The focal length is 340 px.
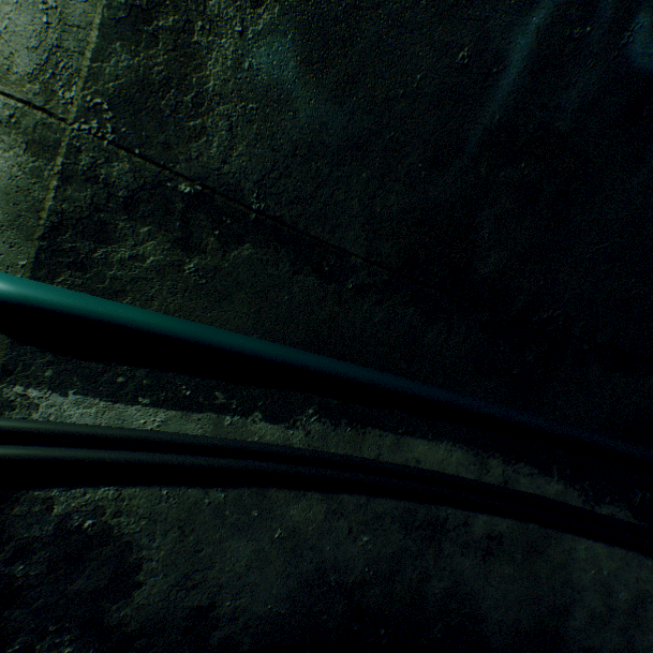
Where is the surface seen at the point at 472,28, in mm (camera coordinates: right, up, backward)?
(589, 1203, -1412)

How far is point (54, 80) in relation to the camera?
114cm

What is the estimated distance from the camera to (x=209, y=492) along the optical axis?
1.71 m

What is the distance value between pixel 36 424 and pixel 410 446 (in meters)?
1.88

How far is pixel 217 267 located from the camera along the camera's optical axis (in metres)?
1.55

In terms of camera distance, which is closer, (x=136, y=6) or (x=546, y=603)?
(x=136, y=6)

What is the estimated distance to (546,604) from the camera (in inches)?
91.7

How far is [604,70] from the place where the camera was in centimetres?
155

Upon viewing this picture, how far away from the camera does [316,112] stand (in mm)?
1479

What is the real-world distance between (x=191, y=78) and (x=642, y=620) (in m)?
4.02

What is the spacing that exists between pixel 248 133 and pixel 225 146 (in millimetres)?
108

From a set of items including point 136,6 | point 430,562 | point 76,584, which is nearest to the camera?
point 136,6

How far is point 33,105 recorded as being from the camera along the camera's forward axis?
3.75ft

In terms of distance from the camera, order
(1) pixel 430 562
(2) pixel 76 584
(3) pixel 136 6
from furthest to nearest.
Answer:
(1) pixel 430 562 > (2) pixel 76 584 > (3) pixel 136 6

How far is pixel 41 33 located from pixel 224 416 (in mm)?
1547

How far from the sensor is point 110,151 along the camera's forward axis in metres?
1.27

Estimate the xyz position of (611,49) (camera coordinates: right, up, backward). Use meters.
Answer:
(1.22, 1.18, -1.49)

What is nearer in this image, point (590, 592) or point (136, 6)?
point (136, 6)

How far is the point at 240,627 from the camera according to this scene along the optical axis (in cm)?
185

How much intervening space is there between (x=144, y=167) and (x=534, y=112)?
5.79ft

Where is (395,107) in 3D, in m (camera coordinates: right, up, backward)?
(0.31, 0.97, -1.54)

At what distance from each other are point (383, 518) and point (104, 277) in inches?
79.6

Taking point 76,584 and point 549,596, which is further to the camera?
point 549,596
